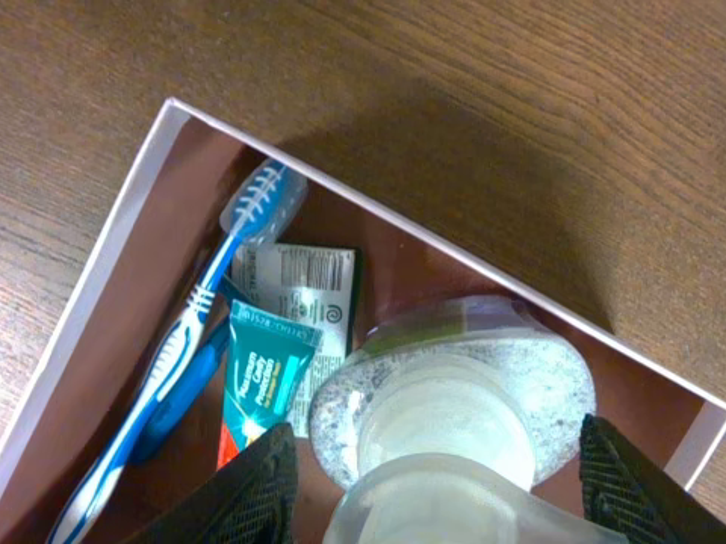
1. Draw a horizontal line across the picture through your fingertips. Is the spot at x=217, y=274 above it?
Yes.
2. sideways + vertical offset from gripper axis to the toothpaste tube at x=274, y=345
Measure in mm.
53 mm left; 28 mm down.
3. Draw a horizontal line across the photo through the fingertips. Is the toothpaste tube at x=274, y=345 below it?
No.
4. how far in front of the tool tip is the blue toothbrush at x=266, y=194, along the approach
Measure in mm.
108 mm.
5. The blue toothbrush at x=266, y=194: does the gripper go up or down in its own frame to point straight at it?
Up.
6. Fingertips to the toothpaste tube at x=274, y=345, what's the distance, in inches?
3.9 in.
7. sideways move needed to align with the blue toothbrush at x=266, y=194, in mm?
58 mm left.
